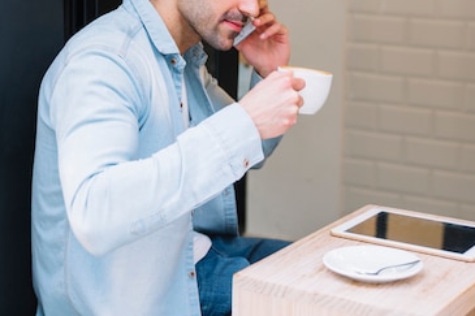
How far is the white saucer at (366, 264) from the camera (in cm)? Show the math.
Edges: (322, 259), (422, 268)
Real size ≈ 17.1 cm
Size in pixels = √((422 − 322)² + (268 − 259)²) = 100 px
Focal length ≈ 990 px
Distance = focal length × real size ÷ size in pixels = 990 × 17.1 ÷ 100 = 169.3 cm
